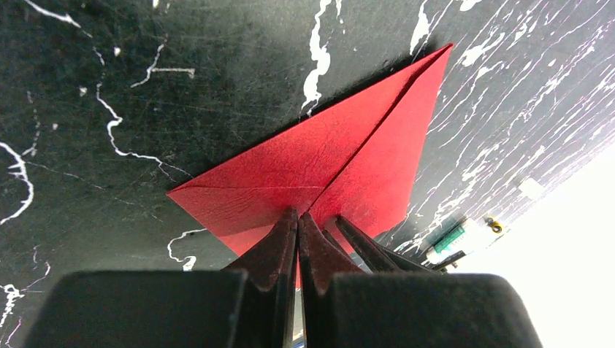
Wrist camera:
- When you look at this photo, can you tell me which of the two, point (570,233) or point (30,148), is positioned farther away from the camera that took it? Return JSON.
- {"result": "point (570,233)"}
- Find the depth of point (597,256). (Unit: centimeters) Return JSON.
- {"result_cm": 64.9}
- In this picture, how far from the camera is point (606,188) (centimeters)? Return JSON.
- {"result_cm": 61.7}
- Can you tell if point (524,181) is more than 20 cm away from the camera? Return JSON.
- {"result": true}
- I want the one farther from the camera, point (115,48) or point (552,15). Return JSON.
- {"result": "point (552,15)"}
